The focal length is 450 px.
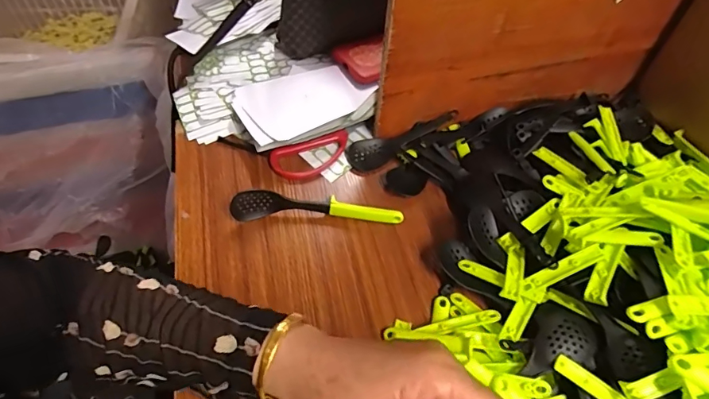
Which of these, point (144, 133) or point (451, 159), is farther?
point (144, 133)

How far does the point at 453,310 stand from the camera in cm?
42.8

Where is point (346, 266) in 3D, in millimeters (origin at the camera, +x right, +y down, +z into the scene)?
(-9, 67, 451)

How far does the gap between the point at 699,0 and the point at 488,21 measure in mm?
215

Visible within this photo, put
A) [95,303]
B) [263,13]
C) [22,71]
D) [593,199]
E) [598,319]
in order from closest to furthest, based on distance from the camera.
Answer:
[95,303], [598,319], [593,199], [263,13], [22,71]

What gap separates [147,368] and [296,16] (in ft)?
1.425

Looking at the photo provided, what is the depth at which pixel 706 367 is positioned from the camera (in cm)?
34.2

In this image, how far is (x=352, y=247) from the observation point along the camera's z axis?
464 mm

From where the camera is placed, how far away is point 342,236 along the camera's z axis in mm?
471

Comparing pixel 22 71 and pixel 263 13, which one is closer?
pixel 263 13

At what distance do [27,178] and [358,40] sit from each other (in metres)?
0.840

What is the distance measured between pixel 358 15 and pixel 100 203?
713mm

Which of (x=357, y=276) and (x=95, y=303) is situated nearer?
(x=95, y=303)

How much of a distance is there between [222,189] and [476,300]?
28.5cm

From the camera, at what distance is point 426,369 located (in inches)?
9.63

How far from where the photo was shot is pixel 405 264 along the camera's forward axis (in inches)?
18.04

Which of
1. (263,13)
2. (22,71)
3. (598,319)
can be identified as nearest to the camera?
(598,319)

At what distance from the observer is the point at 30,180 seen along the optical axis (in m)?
0.962

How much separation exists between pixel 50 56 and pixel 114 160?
24.4 cm

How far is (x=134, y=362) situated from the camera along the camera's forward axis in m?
0.305

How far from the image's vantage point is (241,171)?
0.509m

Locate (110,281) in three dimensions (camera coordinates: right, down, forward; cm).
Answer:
(-18.0, 6.1, 31.8)

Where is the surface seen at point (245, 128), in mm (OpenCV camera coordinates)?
(-132, -85, 536)
